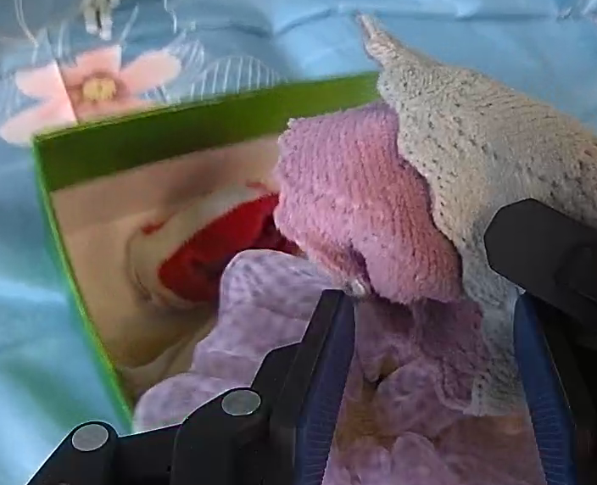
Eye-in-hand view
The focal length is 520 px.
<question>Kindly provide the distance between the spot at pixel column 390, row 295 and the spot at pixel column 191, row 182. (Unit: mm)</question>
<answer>132 millimetres</answer>
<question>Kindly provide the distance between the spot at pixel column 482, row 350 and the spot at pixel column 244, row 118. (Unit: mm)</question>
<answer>138 millimetres</answer>
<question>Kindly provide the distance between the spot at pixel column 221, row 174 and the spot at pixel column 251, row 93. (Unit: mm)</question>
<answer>43 millimetres</answer>
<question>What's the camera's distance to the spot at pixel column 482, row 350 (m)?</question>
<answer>0.125 metres</answer>
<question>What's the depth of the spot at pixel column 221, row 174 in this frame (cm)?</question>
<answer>23.2 centimetres</answer>
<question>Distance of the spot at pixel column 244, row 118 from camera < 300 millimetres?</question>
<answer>Yes</answer>
